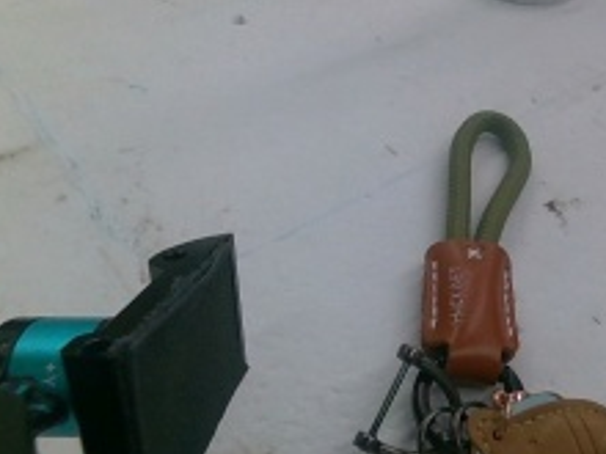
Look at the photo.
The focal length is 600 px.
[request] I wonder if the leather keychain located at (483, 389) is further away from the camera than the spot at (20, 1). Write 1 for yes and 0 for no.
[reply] 0
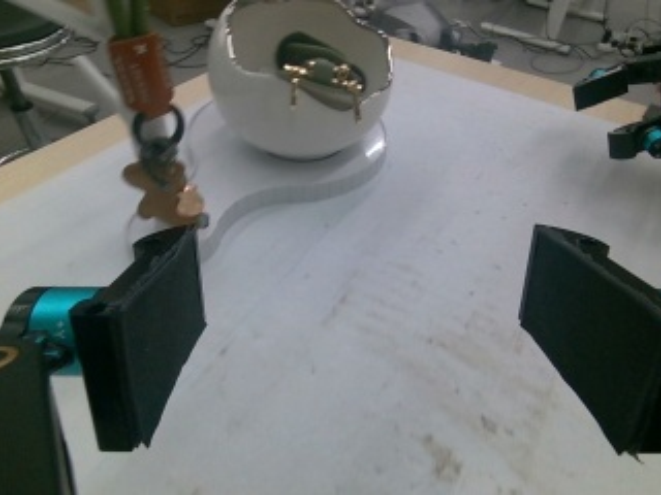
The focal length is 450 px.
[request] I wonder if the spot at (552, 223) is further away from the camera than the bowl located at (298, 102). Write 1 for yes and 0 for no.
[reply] 1
